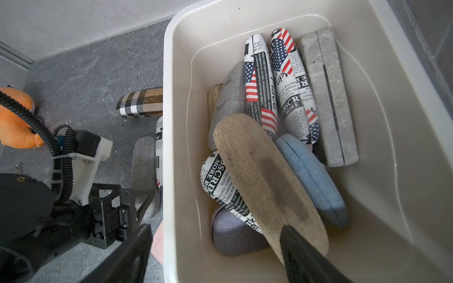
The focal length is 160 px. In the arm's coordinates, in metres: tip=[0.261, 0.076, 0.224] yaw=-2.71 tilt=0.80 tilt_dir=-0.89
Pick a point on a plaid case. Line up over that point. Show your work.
Plaid case: at (141, 101)
Spot straight below the gripper: (238, 215)
Gap right in the picture ≈ -0.231 m
Gap up in the picture ≈ 0.213 m
Picture right, in the arm's axes = (cos(yaw), sin(yaw)) = (cos(-2.71), sin(-2.71)) = (-0.908, -0.418)
Picture up, in the arm's axes = (-sin(yaw), cos(yaw)) = (0.418, -0.908)
Move = gap right × picture right + gap up × picture up = -0.231 × (-0.908, -0.418) + 0.213 × (0.418, -0.908) = (0.299, -0.097) m
Goal = tip + move = (0.261, 0.076) + (0.299, -0.097) = (0.560, -0.021) m
Distance to move = √(0.299² + (-0.097)²) = 0.314 m
Lined up to begin with (within 0.02 m)? 0.314 ≥ 0.02, so no
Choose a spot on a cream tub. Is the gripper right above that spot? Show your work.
Cream tub: at (382, 196)
Spot straight below the gripper: (238, 215)
Gap right in the picture ≈ 0.147 m
Gap up in the picture ≈ 0.021 m
Picture right, in the arm's axes = (cos(yaw), sin(yaw)) = (cos(-2.71), sin(-2.71)) = (-0.908, -0.418)
Picture up, in the arm's axes = (-sin(yaw), cos(yaw)) = (0.418, -0.908)
Move = gap right × picture right + gap up × picture up = 0.147 × (-0.908, -0.418) + 0.021 × (0.418, -0.908) = (-0.125, -0.081) m
Goal = tip + move = (0.261, 0.076) + (-0.125, -0.081) = (0.136, -0.005) m
Distance to move = √((-0.125)² + (-0.081)²) = 0.149 m
Lined up (within 0.02 m)? 0.149 ≥ 0.02, so no
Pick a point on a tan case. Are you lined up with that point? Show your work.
Tan case: at (265, 181)
Spot straight below the gripper: (238, 215)
Gap right in the picture ≈ 0.030 m
Gap up in the picture ≈ 0.032 m
Picture right, in the arm's axes = (cos(yaw), sin(yaw)) = (cos(-2.71), sin(-2.71)) = (-0.908, -0.418)
Picture up, in the arm's axes = (-sin(yaw), cos(yaw)) = (0.418, -0.908)
Move = gap right × picture right + gap up × picture up = 0.030 × (-0.908, -0.418) + 0.032 × (0.418, -0.908) = (-0.014, -0.042) m
Goal = tip + move = (0.261, 0.076) + (-0.014, -0.042) = (0.247, 0.034) m
Distance to move = √((-0.014)² + (-0.042)²) = 0.044 m
Lined up (within 0.02 m)? 0.044 ≥ 0.02, so no
